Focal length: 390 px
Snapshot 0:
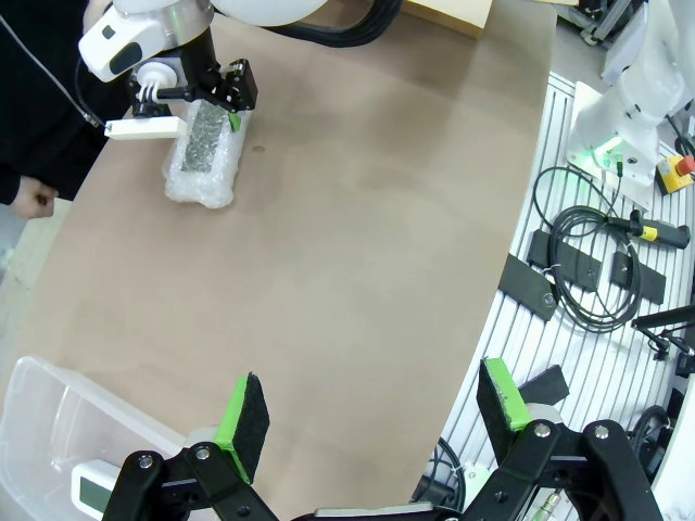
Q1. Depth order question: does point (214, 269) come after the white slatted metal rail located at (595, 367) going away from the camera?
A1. No

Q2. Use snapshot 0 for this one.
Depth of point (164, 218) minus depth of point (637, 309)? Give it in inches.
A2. Looks like -5.3 inches.

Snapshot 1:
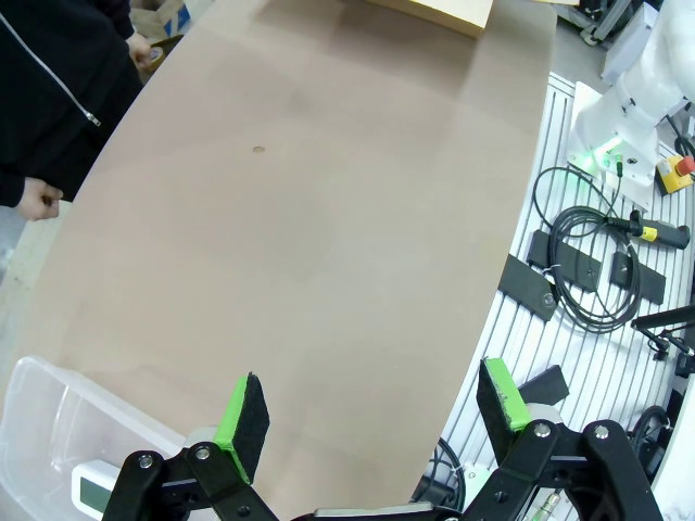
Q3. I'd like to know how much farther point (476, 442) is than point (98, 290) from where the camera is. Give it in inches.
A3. Something like 4.5 inches.

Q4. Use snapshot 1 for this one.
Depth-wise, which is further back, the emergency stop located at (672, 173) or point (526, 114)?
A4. Farther: the emergency stop located at (672, 173)

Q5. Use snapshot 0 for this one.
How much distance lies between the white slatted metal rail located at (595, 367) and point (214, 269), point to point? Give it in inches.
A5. approx 25.6 inches

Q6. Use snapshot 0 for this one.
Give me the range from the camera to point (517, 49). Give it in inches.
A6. I'd say 22.1 inches.

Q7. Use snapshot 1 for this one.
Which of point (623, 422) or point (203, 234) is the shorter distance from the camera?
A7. Closer: point (203, 234)

